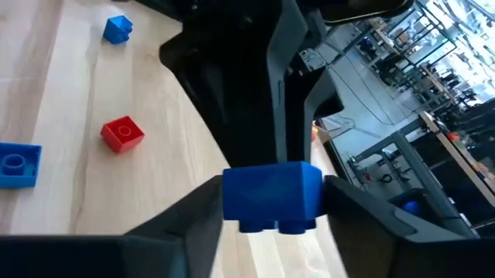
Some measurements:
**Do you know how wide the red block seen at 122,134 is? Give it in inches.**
1.5 in

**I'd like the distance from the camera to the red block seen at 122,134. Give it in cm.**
27.9 cm

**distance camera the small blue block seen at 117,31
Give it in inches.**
14.3 in

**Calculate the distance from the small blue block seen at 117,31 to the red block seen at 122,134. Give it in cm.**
18.3 cm

